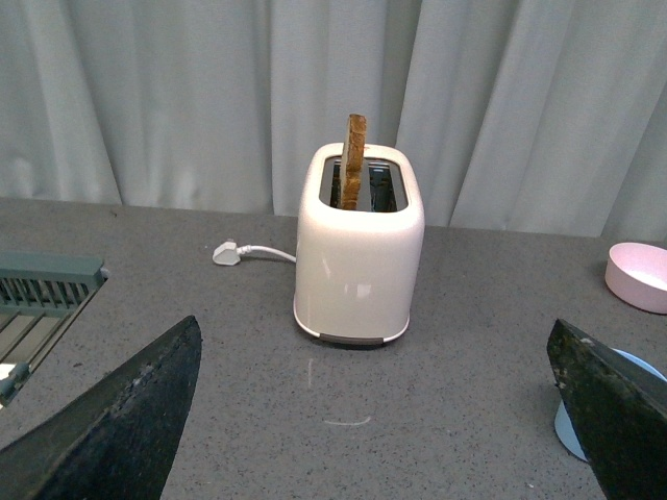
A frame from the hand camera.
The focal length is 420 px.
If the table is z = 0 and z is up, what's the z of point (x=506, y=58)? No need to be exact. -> It's 275 mm up.
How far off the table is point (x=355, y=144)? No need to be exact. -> It's 226 mm up.
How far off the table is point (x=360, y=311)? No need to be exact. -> It's 60 mm up.
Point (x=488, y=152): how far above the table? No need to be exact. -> Its height is 143 mm.
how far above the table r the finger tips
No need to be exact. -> The tips are 280 mm up.
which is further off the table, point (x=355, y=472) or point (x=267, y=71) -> It's point (x=267, y=71).
